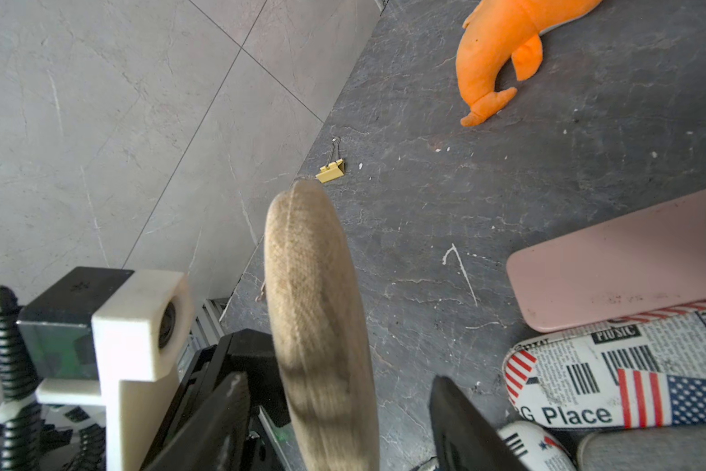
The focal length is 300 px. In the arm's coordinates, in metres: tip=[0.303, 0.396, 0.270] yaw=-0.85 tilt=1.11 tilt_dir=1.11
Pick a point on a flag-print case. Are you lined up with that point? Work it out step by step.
Flag-print case: pixel (652, 367)
Going straight down, the gripper lands at: (508, 395)
Gap right in the picture ≈ 0.094 m
Gap up in the picture ≈ 0.016 m
Picture right, in the arm's axes = (cos(yaw), sin(yaw)) = (cos(-0.85), sin(-0.85)) = (0.660, -0.751)
Picture up, in the arm's axes = (-sin(yaw), cos(yaw)) = (0.751, 0.660)
Move = gap right * picture right + gap up * picture up = 0.094 * (0.660, -0.751) + 0.016 * (0.751, 0.660) = (0.074, -0.060) m
Goal = tip + move = (0.303, 0.396) + (0.074, -0.060) = (0.377, 0.336) m
Distance to move = sqrt(0.074^2 + (-0.060)^2) = 0.095 m
Lined up (within 0.02 m)? 0.095 >= 0.02, so no
